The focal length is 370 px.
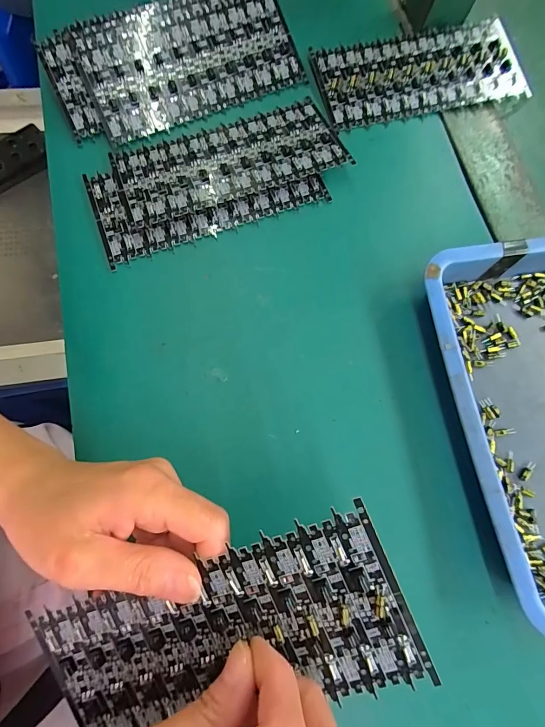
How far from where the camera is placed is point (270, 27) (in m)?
0.29

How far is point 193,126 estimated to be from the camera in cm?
28.4

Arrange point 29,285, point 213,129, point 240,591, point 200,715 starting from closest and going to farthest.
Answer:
point 200,715 < point 240,591 < point 213,129 < point 29,285

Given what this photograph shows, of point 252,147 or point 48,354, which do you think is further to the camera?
point 48,354

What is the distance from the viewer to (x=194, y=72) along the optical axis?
0.28 meters

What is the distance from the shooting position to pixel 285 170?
0.26 metres

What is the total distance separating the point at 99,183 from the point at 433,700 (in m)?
0.38

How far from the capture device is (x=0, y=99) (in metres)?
0.49

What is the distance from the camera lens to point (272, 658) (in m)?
0.14

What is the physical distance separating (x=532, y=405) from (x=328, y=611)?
180mm

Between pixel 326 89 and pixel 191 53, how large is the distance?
0.357 ft

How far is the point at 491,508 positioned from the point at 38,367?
0.43 metres

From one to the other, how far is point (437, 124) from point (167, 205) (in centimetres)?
22.5

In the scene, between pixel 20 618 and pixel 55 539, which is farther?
pixel 20 618

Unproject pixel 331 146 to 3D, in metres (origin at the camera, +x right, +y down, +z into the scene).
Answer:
(0.043, -0.161, 0.271)

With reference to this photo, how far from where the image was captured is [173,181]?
25.9cm

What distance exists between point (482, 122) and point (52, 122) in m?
0.34

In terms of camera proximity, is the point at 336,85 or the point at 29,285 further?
the point at 29,285

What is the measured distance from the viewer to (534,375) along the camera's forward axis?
245mm

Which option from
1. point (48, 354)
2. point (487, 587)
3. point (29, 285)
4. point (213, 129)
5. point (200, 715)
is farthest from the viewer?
point (29, 285)

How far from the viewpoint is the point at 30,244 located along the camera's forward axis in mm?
462

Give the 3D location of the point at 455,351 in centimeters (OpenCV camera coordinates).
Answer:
(10.7, -0.8, 22.3)

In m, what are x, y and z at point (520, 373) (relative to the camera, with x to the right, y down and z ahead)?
(0.158, 0.005, 0.245)
